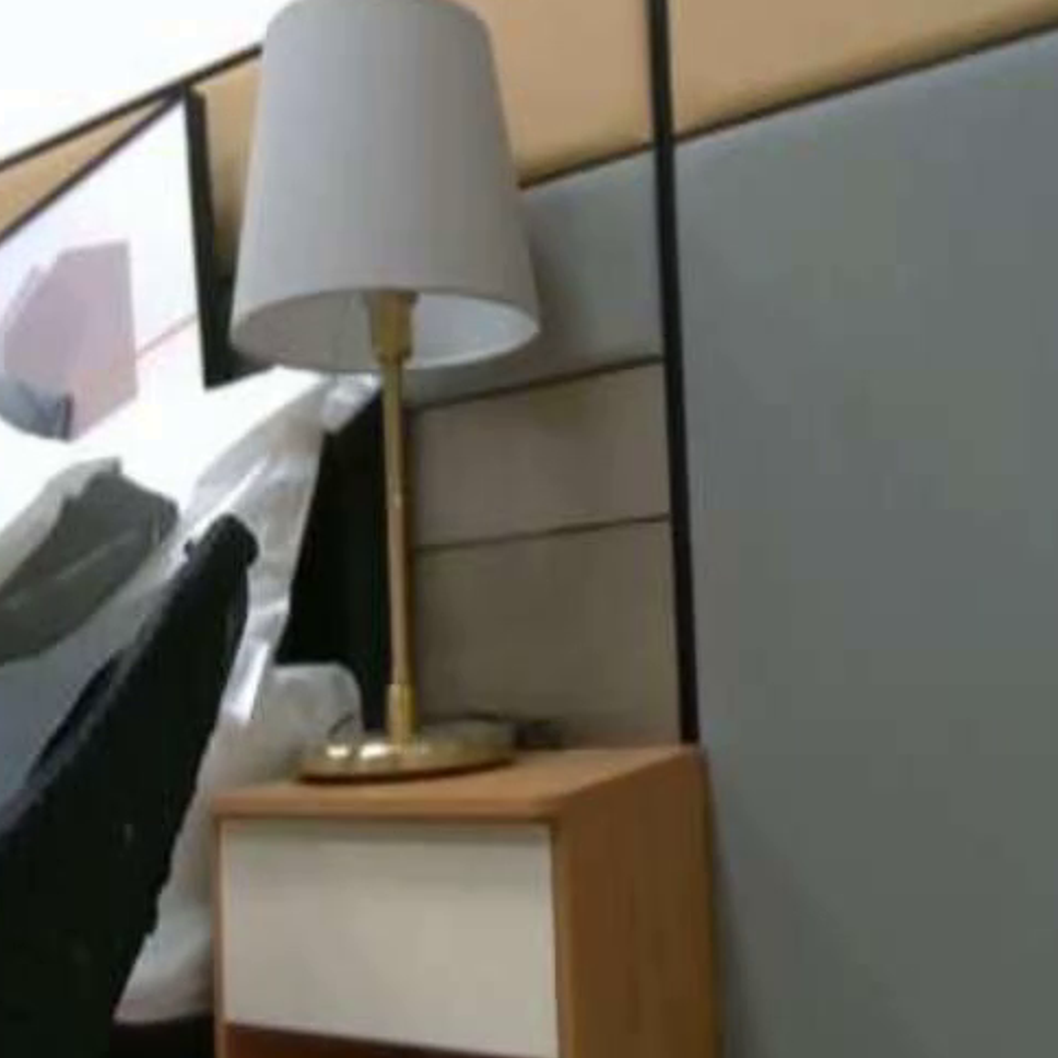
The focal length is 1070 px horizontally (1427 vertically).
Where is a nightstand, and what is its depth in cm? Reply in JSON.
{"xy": [462, 960], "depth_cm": 89.5}
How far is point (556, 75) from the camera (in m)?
1.208
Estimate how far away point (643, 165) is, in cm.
116.1
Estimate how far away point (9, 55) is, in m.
1.657
